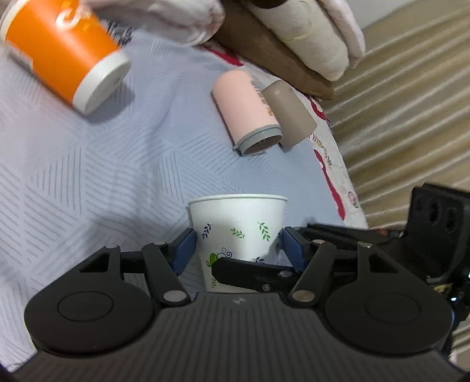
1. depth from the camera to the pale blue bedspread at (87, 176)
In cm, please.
Somewhere near 13.9 centimeters.
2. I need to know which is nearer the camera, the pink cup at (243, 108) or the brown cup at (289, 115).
The pink cup is in front.
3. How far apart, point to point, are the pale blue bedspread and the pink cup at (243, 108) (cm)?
Straight line: 19.0 centimeters.
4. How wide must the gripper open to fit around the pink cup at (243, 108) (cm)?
Probably around 6.2 centimeters.
